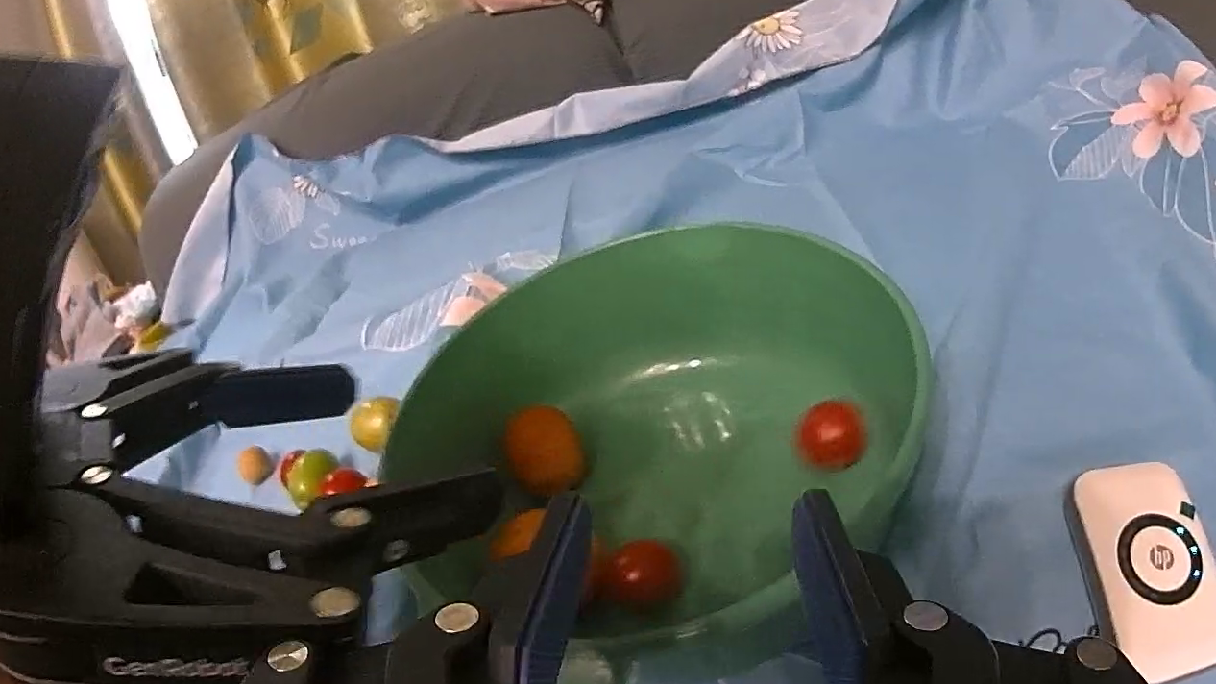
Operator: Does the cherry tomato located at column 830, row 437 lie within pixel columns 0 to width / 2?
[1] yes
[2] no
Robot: 2
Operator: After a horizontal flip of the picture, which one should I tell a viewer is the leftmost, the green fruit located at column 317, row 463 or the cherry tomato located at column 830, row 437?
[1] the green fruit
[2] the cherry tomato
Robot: 2
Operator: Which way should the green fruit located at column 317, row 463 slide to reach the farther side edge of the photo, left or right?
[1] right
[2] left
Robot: 1
